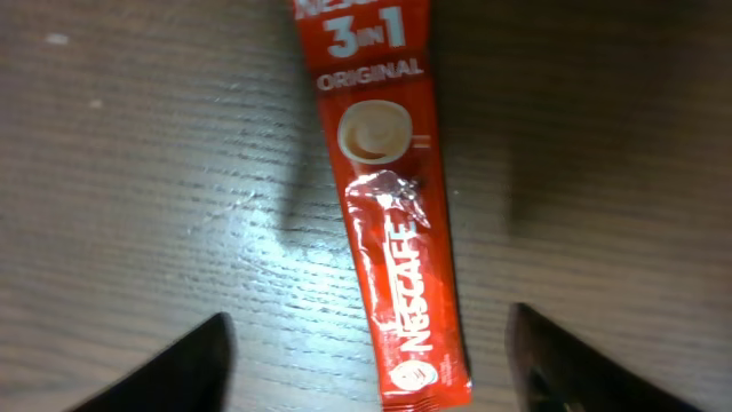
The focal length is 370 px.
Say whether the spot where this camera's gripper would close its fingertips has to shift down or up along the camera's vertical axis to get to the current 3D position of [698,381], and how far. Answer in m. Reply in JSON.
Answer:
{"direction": "down", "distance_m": 0.029}

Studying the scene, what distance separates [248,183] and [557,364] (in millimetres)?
90

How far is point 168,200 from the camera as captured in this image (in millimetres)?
115

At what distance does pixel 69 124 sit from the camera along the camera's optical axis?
0.351 feet

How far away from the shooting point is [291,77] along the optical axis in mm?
99

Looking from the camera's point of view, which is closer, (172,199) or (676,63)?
(676,63)

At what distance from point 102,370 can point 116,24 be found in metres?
0.128

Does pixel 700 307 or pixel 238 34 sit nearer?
pixel 238 34

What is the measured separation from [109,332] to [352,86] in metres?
0.128

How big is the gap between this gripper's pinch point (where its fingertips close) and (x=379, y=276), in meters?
0.020

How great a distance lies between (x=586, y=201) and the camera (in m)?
0.109

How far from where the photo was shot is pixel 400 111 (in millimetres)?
92

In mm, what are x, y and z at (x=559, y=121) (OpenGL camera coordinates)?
(54, 22, -101)

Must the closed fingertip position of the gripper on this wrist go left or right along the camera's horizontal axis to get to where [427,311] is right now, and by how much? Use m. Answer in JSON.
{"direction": "right", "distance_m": 0.020}

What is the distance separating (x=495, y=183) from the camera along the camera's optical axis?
108 millimetres

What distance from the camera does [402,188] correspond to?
0.322 feet

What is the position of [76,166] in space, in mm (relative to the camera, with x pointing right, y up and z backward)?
(-87, 11, -112)

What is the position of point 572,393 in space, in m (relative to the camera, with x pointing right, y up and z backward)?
(0.038, -0.034, -0.067)

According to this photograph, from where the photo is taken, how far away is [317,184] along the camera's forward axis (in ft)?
0.364

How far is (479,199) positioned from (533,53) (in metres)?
0.042

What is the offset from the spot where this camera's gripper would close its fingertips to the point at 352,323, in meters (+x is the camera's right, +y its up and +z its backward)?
(-0.003, -0.007, -0.035)

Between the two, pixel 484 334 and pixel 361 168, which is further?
pixel 484 334

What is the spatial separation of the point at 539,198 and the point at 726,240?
60 millimetres

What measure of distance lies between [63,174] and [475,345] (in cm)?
14.6

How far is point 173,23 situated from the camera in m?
0.096
